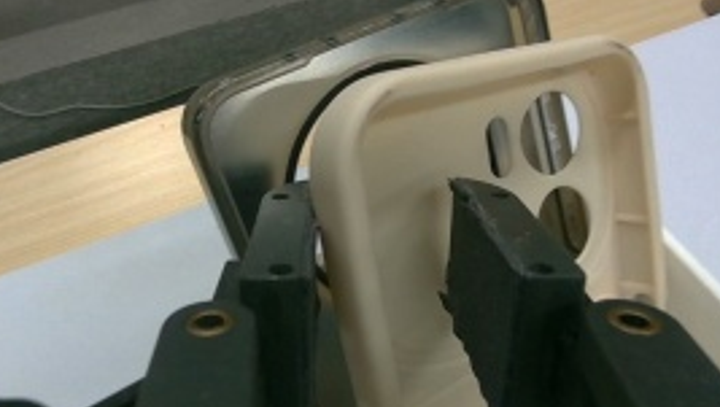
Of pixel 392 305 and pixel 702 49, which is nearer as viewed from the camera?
pixel 392 305

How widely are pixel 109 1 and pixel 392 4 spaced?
80.3 centimetres

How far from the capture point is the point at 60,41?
1.499 metres

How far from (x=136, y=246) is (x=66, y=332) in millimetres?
46

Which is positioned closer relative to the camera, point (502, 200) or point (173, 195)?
point (502, 200)

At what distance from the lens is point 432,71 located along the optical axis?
9.6 centimetres

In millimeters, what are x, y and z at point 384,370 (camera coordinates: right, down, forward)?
(4, 26, 92)

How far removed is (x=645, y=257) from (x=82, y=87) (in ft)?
4.837

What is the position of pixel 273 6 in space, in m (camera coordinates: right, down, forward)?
(-0.238, -0.542, 1.587)

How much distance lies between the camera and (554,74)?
0.116 m

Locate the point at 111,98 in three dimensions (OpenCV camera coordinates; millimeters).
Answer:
(-587, -249, 1352)

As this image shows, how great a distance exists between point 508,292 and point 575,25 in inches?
14.22

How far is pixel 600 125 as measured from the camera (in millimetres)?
126

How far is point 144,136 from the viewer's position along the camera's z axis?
0.328 meters

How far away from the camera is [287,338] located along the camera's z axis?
0.076m

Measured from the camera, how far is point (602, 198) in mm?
135

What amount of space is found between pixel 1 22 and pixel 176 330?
6.070 ft

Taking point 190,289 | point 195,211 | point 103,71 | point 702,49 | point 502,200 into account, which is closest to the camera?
point 502,200

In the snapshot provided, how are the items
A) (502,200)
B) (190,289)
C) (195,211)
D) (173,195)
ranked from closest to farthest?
(502,200) < (190,289) < (195,211) < (173,195)

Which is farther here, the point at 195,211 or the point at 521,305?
the point at 195,211

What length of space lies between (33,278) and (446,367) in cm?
19.8

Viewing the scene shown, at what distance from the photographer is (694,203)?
0.892ft

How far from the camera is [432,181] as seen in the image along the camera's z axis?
0.365ft
